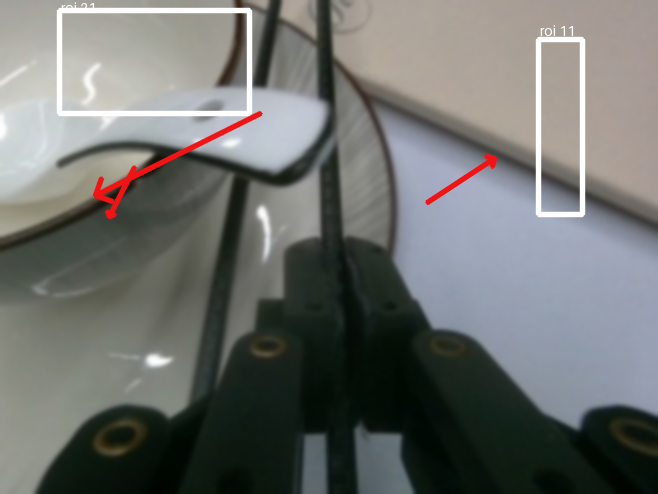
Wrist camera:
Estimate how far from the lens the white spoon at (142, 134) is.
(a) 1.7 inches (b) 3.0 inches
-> (b)
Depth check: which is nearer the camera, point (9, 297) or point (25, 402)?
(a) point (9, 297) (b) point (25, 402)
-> (a)
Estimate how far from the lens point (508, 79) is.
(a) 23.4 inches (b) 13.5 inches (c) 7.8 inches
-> (c)
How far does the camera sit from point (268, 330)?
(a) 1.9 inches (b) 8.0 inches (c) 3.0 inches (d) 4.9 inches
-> (c)
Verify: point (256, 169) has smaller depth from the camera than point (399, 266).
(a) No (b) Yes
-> (b)
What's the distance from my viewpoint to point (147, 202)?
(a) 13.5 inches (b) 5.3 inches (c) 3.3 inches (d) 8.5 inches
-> (c)
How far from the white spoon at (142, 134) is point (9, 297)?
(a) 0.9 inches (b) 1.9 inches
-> (b)
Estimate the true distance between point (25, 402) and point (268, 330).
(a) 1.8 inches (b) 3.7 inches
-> (b)
